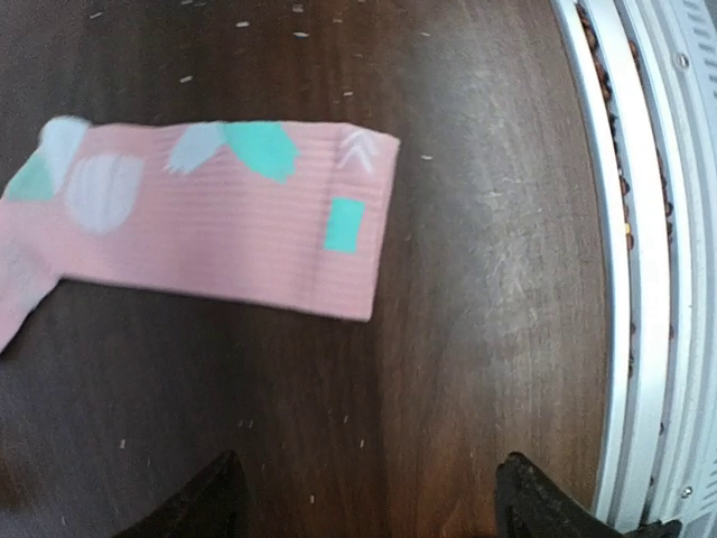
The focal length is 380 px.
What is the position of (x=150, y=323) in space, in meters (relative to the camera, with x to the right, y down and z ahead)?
(-0.117, 0.023, 0.179)

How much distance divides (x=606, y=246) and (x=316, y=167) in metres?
0.146

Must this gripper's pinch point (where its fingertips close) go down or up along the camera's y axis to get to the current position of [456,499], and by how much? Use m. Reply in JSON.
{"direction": "down", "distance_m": 0.067}

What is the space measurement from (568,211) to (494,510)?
6.58 inches

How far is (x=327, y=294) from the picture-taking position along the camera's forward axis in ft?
0.560

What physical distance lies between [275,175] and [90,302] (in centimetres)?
13.7

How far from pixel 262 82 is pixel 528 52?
0.439ft

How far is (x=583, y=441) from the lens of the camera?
17.3cm

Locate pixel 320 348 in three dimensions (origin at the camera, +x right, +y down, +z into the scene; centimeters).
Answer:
(-2.2, 3.2, 17.5)

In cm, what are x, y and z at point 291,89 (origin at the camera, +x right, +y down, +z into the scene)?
(-3.7, -9.2, 16.3)

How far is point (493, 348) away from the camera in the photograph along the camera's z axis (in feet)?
0.561

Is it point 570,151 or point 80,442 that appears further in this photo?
point 80,442

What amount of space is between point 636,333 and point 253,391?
20.4 centimetres

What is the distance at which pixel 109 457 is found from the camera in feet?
0.630

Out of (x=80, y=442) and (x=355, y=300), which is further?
(x=80, y=442)

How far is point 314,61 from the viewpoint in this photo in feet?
0.529

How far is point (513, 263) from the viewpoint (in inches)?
6.55

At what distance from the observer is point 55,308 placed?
0.183 m

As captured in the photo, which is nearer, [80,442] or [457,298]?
[457,298]

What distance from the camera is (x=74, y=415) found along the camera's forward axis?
191 mm

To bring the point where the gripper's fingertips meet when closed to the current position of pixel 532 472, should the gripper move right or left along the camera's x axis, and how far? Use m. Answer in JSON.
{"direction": "right", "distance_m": 0.038}

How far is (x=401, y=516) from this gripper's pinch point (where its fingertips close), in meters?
0.121

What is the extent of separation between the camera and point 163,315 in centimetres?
17.8

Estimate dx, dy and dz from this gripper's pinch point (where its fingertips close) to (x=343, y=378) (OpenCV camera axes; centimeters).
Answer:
(-1.3, -0.6, 8.3)

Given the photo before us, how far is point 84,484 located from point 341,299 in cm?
24.6
